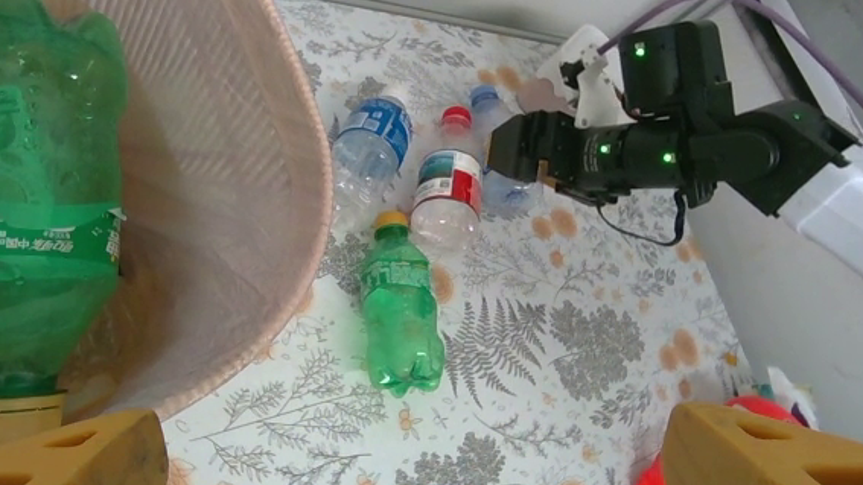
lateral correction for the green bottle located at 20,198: left by 0.126 m
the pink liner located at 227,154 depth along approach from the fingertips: 0.148 m
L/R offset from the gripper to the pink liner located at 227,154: left by 0.071 m
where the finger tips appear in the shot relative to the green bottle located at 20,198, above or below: below
